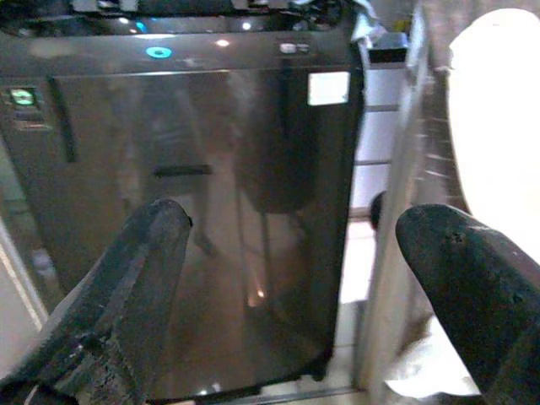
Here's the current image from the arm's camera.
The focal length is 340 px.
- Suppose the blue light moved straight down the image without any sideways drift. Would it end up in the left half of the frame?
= yes
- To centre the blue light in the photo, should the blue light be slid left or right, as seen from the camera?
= right
